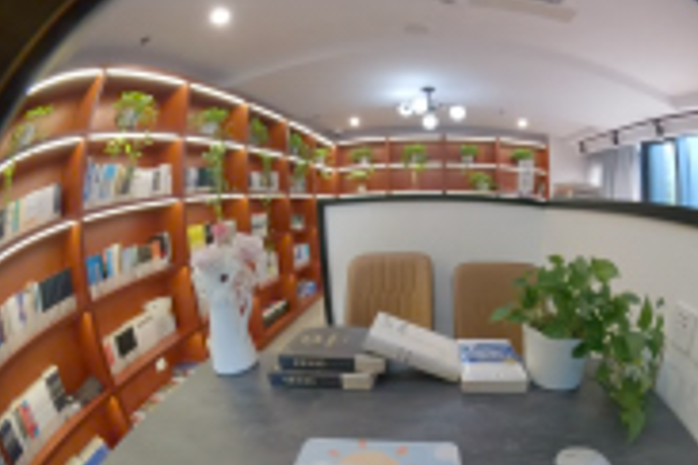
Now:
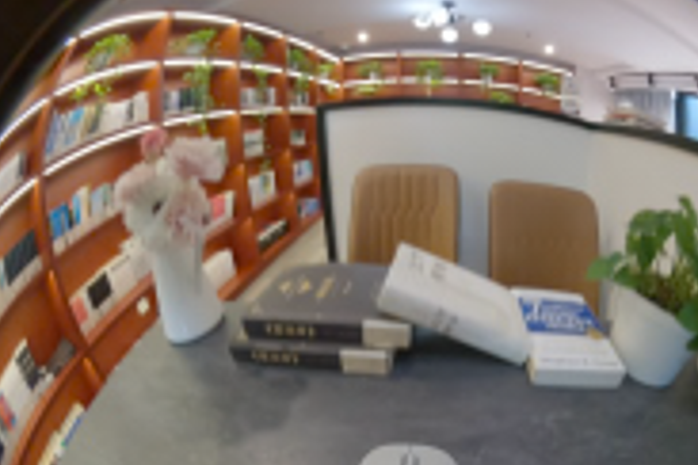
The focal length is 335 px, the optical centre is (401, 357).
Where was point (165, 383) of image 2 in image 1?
[219, 396]
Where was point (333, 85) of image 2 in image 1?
[328, 170]
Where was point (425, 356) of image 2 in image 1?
[396, 379]
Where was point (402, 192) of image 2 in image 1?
[387, 275]
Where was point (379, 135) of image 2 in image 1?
[368, 227]
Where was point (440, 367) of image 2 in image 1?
[403, 385]
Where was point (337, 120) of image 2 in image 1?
[335, 214]
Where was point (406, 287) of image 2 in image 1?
[380, 336]
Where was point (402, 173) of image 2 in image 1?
[387, 260]
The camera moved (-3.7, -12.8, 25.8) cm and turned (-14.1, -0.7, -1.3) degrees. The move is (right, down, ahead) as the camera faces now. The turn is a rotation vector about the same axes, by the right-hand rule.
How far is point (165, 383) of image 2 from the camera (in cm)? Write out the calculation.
In image 1: (219, 396)
Lens distortion: too large to triangulate
Depth by eye ~ 42.3 cm
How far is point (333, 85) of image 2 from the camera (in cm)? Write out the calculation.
In image 1: (328, 170)
Lens distortion: too large to triangulate
Depth by eye ~ 318.9 cm
